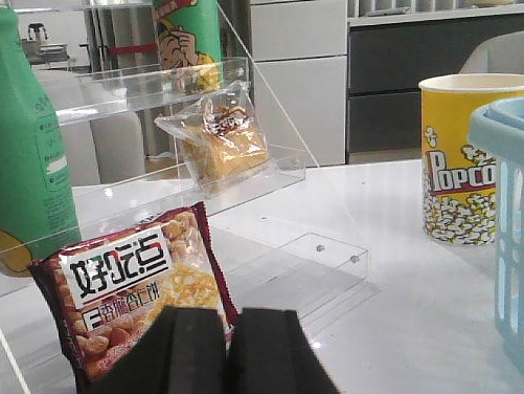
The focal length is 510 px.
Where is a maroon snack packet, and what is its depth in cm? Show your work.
Position in the image: (141, 288)
Opposite edges: (57, 325), (217, 261)
Size in the image = sqrt((217 - 57)**2 + (325 - 261)**2) = 172 px
Actual size ~ 13.7 cm
Depth = focal length * actual size / size in the image = 510 * 13.7 / 172 = 40.6 cm
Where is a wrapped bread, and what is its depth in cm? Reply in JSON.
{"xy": [221, 143], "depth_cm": 48.7}
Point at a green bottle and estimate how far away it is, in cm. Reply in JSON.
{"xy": [8, 147], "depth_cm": 34.1}
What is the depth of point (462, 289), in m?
0.503
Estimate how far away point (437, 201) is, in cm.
58.6
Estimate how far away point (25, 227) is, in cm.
36.1
